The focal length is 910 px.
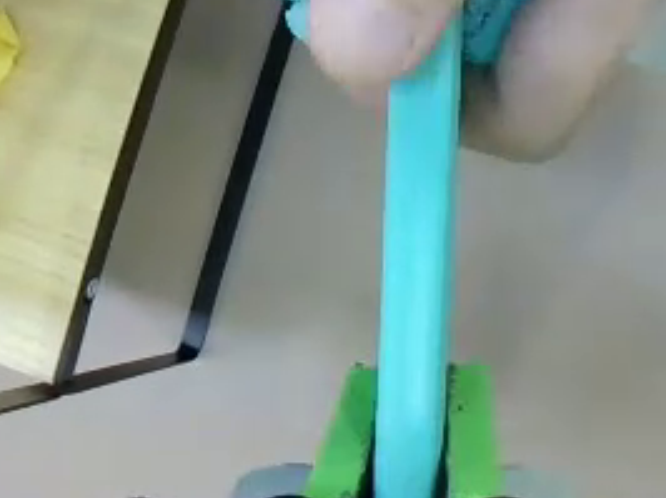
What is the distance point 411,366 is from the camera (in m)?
0.123

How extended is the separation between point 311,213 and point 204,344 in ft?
0.281

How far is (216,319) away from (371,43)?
34.9 centimetres

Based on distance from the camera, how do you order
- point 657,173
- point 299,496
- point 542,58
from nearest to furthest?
point 299,496 → point 542,58 → point 657,173

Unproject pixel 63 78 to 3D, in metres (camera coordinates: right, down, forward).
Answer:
(-0.092, -0.057, 0.295)

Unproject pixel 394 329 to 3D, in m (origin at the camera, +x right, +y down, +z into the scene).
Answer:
(0.008, 0.011, 0.124)

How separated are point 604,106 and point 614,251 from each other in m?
0.071

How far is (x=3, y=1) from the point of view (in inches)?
11.77

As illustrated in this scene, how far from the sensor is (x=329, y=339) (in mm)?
444

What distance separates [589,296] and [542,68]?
1.001 ft

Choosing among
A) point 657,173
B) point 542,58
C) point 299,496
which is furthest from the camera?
point 657,173

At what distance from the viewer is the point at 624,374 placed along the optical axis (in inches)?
16.66

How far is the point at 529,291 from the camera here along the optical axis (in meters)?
0.430

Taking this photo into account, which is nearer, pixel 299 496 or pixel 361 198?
pixel 299 496

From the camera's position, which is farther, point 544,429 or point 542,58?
point 544,429

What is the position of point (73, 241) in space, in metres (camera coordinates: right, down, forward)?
(-0.086, -0.001, 0.293)

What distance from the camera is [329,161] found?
0.444 meters

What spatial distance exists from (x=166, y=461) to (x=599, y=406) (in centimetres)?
21.9

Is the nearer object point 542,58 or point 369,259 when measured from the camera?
point 542,58

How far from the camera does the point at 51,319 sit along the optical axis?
0.294 meters

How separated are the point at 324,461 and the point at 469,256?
319mm

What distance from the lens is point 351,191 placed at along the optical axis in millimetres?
442

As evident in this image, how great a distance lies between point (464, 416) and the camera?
5.24 inches
